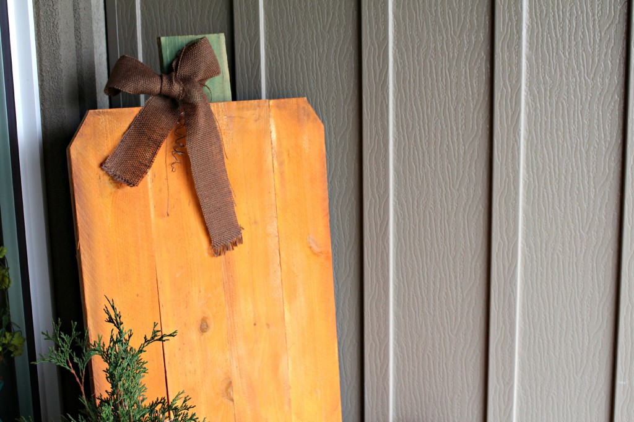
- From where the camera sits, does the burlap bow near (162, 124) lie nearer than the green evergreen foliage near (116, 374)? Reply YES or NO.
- NO
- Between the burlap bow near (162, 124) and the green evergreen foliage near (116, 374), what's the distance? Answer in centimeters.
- Roughly 53.7 cm
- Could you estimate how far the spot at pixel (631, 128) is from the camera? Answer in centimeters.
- Roughly 163.7 cm
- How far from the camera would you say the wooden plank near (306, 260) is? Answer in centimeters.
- Roughly 181.3 cm
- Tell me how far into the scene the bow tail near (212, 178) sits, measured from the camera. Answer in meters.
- Roughly 1.733 m
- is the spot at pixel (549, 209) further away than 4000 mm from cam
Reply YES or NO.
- NO
